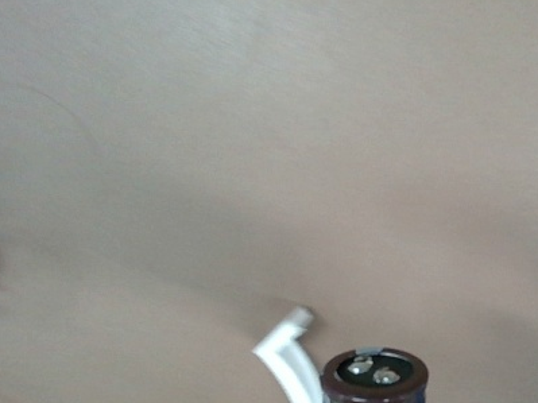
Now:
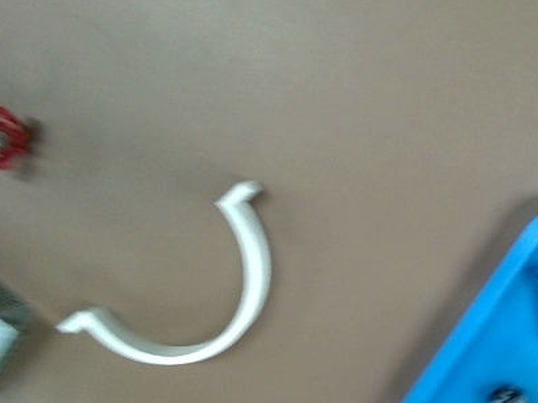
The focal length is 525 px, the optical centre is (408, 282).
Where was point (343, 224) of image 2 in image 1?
[435, 358]
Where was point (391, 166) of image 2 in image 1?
[505, 275]
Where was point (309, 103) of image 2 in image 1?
[379, 192]
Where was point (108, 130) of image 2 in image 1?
[87, 246]
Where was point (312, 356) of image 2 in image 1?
out of view
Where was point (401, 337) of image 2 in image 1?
out of view
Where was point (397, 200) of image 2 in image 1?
[514, 322]
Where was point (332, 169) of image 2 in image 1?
[417, 284]
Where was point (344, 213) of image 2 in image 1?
[437, 344]
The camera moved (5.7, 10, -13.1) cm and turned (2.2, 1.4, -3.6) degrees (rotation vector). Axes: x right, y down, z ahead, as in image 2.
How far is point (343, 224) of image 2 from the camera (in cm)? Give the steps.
In image 1: (435, 358)
Lens distortion: small
Corrected for the turn = (435, 358) rotated by (-2.2, -1.4, 3.6) degrees = (417, 380)
Disparity in y = 380 - 224 = 156 px
Pixels from centre = 380 - 282 = 98 px
Depth = (focal length * move down - pixels from centre * move ahead) / disparity = (525 * 10 - 98 * (-13.1)) / 156 = (5250 - (-1283.8)) / 156 = 6533.8 / 156 = 41.9 cm
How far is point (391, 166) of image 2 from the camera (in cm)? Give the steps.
In image 1: (505, 275)
Lens distortion: small
Corrected for the turn = (505, 275) rotated by (-2.2, -1.4, 3.6) degrees = (491, 301)
Disparity in y = 301 - 166 = 135 px
Pixels from centre = 301 - 282 = 19 px
Depth = (focal length * move down - pixels from centre * move ahead) / disparity = (525 * 10 - 19 * (-13.1)) / 135 = (5250 - (-248.9)) / 135 = 5498.9 / 135 = 40.7 cm
